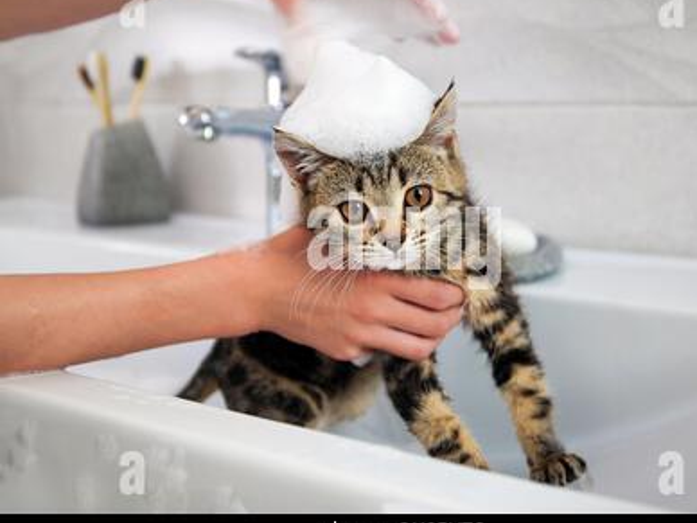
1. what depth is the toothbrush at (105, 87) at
~1.30 m
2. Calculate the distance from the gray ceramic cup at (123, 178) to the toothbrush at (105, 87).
~0.11 m
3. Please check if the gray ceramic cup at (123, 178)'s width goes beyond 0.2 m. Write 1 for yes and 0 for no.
0
